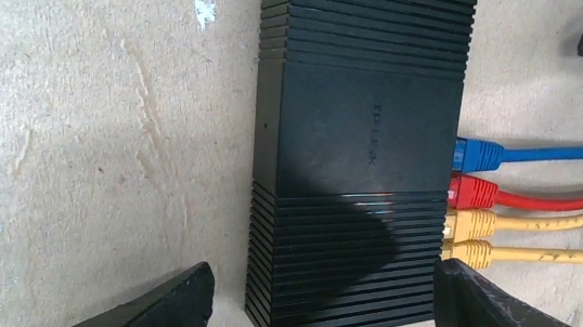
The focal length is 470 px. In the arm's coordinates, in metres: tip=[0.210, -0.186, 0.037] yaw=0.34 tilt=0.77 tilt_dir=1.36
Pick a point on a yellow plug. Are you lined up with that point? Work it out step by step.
Yellow plug: at (467, 224)
Going straight down, the gripper lands at: (329, 265)
Error right in the picture ≈ 0.065 m
Error up in the picture ≈ 0.004 m
Picture right, in the arm's axes = (cos(yaw), sin(yaw)) = (cos(0.34), sin(0.34)) = (0.943, 0.333)
Picture up, in the arm's axes = (-sin(yaw), cos(yaw)) = (-0.333, 0.943)
Move = error right × picture right + error up × picture up = 0.065 × (0.943, 0.333) + 0.004 × (-0.333, 0.943) = (0.060, 0.025) m
Goal = tip + move = (0.210, -0.186) + (0.060, 0.025) = (0.270, -0.161) m
Distance to move = √(0.060² + 0.025²) = 0.065 m
Lined up (within 0.02 m)? 0.065 ≥ 0.02, so no
